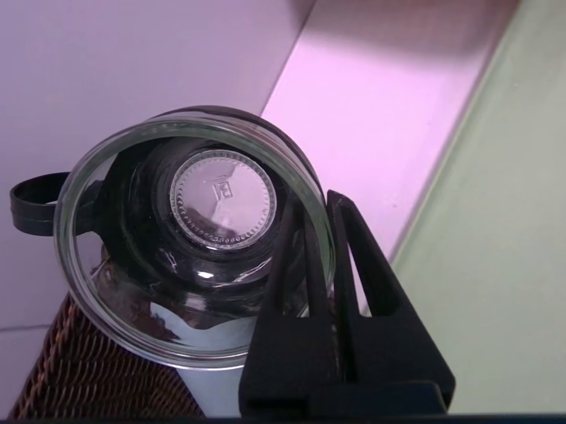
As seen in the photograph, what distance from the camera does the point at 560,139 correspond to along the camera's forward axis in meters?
0.238

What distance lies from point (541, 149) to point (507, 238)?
2.43 inches

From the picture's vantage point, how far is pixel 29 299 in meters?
0.242

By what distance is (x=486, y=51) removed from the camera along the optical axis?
0.271 meters

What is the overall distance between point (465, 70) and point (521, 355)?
199mm

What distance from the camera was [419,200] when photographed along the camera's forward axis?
10.36 inches

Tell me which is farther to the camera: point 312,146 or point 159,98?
point 312,146

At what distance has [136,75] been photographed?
0.238m

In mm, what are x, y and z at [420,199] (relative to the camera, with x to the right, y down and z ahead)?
(96, -9, 263)

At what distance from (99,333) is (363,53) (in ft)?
0.994

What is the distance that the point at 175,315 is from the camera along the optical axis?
12.0cm

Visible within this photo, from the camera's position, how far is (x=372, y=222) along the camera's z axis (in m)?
0.287

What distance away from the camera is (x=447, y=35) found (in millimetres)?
290

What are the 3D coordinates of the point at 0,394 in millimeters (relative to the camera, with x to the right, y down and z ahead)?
(-190, 123, 254)

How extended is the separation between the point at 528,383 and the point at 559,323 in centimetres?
4.0

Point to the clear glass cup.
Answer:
(71, 274)

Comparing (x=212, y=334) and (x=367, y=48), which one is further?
(x=367, y=48)

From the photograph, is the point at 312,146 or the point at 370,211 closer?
the point at 370,211
